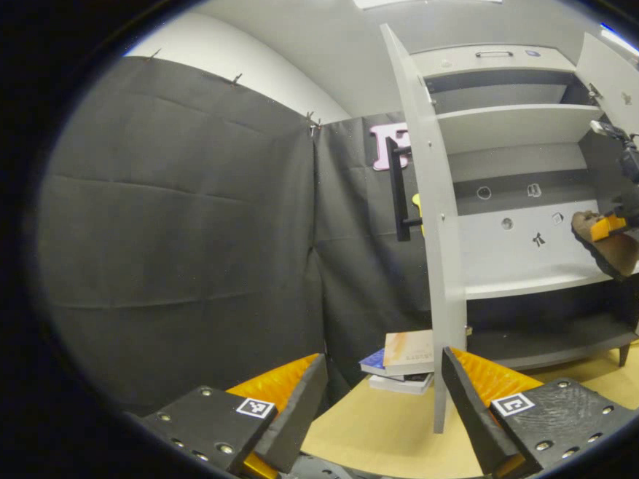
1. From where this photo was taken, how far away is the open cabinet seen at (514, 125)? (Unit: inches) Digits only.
15.2
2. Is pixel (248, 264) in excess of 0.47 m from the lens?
yes
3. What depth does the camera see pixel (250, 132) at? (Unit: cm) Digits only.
101.8
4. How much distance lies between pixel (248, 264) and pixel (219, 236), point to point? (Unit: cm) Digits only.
17.5
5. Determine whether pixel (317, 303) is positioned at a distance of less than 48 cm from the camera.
no
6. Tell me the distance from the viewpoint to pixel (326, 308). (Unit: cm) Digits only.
121.2
